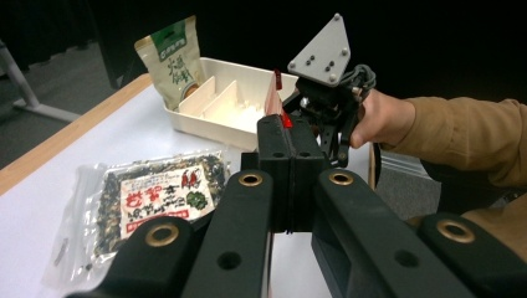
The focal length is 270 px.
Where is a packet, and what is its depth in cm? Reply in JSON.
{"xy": [167, 50], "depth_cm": 45.0}
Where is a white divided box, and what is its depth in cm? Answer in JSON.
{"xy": [221, 109], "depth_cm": 53.3}
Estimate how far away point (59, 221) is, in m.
0.356
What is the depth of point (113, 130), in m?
0.504
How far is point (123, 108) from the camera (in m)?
0.562
